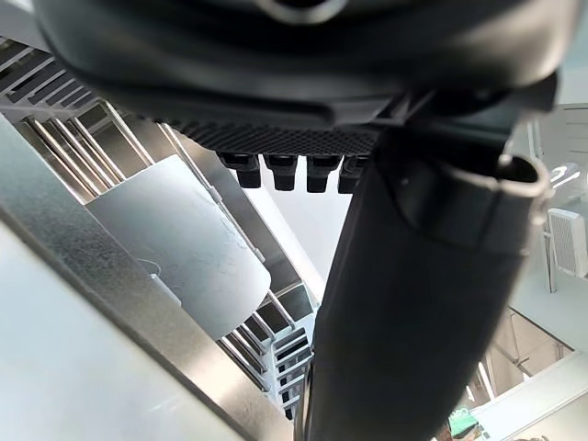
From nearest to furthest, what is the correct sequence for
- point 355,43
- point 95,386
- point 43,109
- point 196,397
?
point 355,43 < point 95,386 < point 196,397 < point 43,109

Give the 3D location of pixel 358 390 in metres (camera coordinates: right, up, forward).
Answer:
(0.011, -0.032, 0.057)

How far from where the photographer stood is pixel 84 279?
72 millimetres

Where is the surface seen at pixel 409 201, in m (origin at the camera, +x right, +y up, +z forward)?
(0.017, 0.005, 0.044)

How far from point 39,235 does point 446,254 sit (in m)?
0.09

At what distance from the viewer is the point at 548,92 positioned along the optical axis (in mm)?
43

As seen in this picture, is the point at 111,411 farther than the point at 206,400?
No

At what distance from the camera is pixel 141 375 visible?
2.93 inches

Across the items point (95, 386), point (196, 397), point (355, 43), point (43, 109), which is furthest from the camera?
point (43, 109)

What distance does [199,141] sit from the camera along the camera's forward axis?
0.08 metres

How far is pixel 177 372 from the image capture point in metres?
0.09

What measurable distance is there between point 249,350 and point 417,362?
0.990 ft

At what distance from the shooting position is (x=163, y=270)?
166 millimetres

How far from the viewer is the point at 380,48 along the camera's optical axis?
1.47 inches

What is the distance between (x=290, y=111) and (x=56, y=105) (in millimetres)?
227

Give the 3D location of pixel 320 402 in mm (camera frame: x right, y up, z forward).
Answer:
(3, -40, 65)

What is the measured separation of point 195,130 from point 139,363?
0.07 meters

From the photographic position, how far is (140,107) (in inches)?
1.96

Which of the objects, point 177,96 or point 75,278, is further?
point 75,278

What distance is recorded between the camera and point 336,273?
58 mm

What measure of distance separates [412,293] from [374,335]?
0.01 meters
